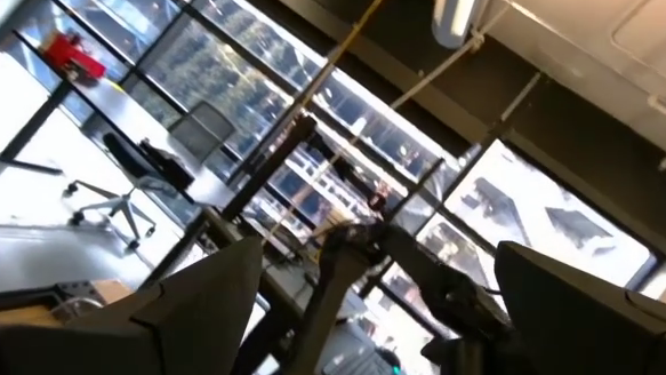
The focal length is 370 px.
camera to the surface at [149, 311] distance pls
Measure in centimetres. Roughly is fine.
~6 cm
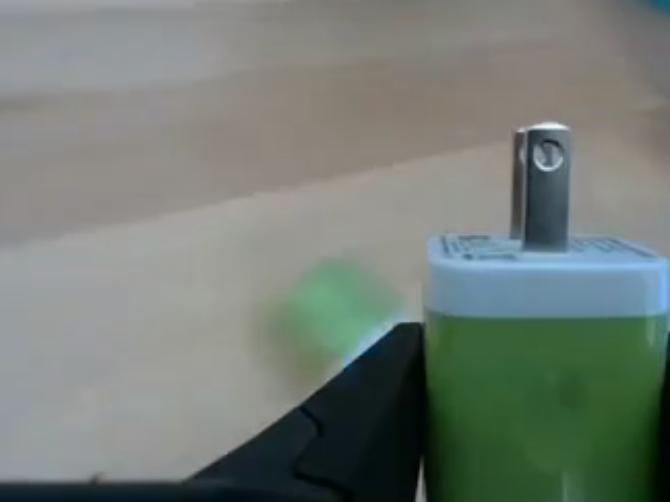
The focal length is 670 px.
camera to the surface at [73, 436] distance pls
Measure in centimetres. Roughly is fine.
~21 cm
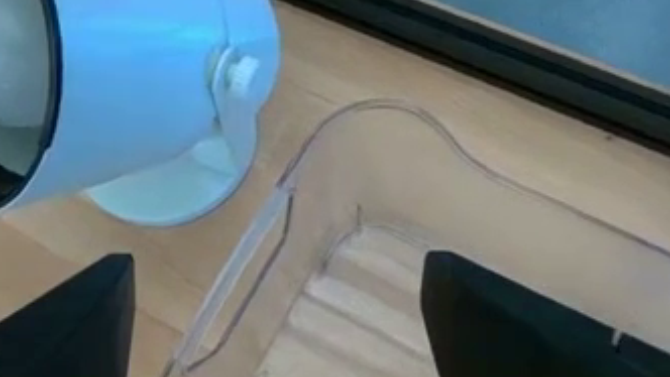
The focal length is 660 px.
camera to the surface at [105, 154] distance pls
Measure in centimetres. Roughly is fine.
~21 cm
